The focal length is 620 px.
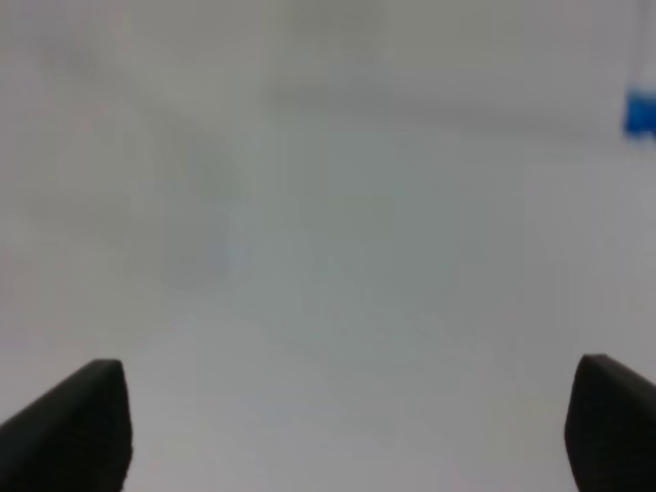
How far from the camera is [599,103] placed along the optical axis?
0.229 m

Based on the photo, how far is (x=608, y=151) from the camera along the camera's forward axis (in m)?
0.232

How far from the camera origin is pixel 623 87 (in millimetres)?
228

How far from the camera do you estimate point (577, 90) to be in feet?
0.750

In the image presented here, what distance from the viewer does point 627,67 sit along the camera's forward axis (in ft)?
0.744

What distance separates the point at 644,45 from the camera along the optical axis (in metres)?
0.226
